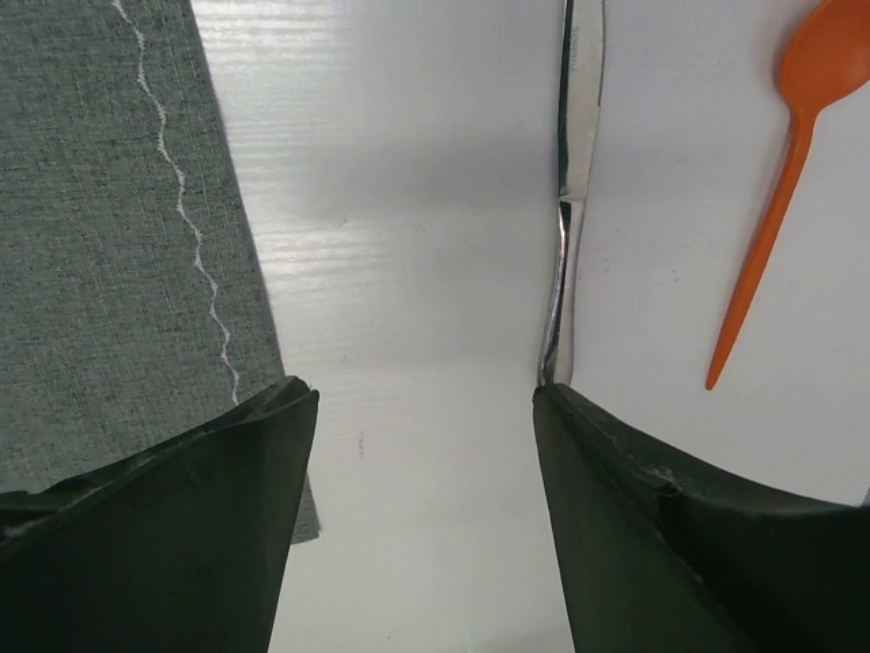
How far does the TCP still need to travel forward to reach the level of the dark grey placemat at (140,332)? Round it. Answer: Approx. 0.06 metres.
Where does the orange spoon at (825,60) sit laterally compared with the fingertips? Round it. Answer: From here, 0.15 metres to the right.
Horizontal alignment with the dark grey placemat at (140,332) requires moving which way, left or right? Answer: I'm going with left.
Would a 0.07 metres advance of the TCP along its approach vector fall short of the orange spoon at (825,60)? Answer yes or no. Answer: yes
